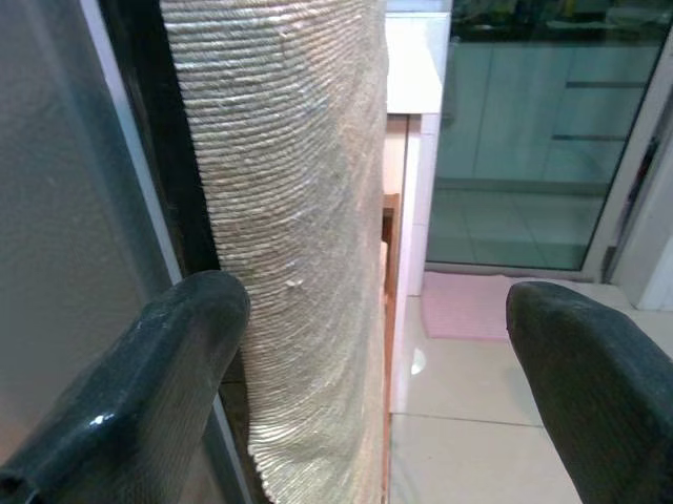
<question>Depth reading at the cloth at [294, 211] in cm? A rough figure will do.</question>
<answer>10cm</answer>
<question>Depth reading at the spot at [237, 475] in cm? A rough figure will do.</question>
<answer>16cm</answer>
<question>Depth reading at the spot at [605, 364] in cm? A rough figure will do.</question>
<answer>7cm</answer>
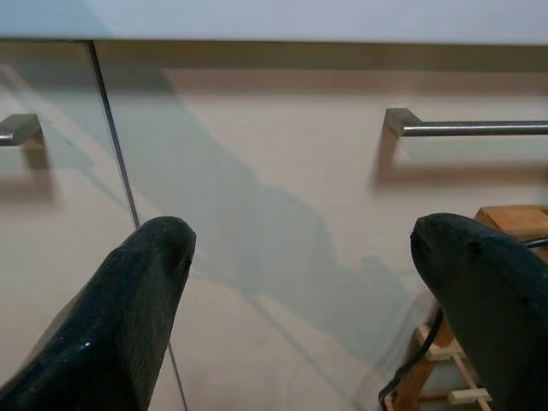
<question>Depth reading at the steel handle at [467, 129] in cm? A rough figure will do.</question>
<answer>23cm</answer>
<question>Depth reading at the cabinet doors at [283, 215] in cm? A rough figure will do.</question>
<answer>29cm</answer>
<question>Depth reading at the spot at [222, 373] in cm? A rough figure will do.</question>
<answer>43cm</answer>
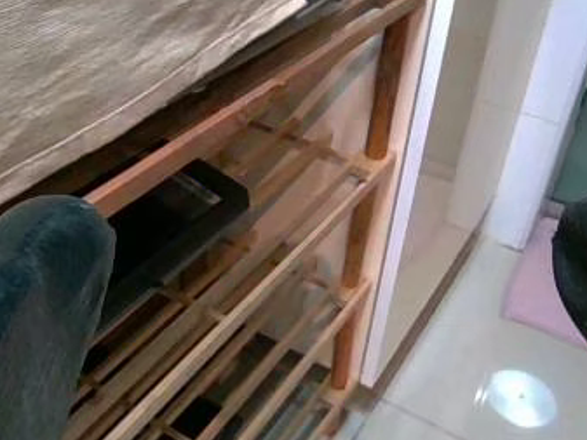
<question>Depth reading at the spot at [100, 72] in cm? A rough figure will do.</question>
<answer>30cm</answer>
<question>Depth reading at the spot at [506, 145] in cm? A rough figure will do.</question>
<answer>107cm</answer>
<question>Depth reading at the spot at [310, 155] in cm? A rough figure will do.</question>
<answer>72cm</answer>
